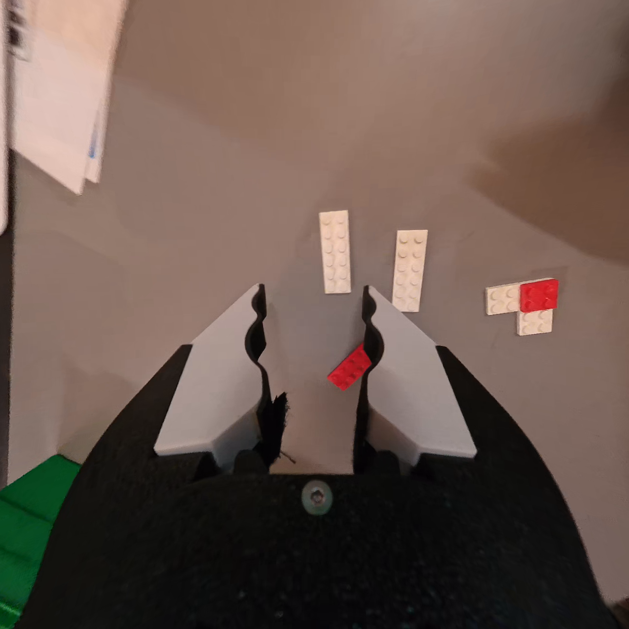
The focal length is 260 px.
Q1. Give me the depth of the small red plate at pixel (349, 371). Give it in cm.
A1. 18.6cm

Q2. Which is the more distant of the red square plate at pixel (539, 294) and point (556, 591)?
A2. the red square plate at pixel (539, 294)

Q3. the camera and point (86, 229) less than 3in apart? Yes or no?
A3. no

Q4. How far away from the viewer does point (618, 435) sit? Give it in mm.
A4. 171mm

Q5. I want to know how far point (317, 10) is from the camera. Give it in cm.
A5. 12.1cm

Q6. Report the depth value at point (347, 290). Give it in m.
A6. 0.165m

